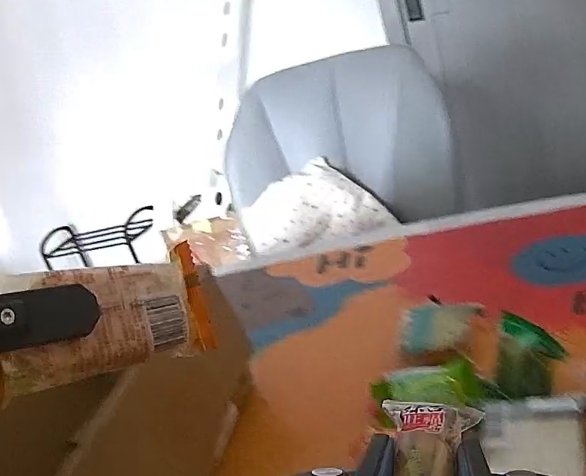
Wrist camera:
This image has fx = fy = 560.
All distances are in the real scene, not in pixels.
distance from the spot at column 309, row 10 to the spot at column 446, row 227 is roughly 154 cm
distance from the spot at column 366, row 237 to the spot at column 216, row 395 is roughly 31 cm
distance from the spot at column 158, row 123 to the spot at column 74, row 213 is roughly 64 cm
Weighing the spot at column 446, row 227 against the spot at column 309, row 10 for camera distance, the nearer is the spot at column 446, row 227.
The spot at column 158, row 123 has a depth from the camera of 216 cm.
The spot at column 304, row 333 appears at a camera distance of 45 cm.
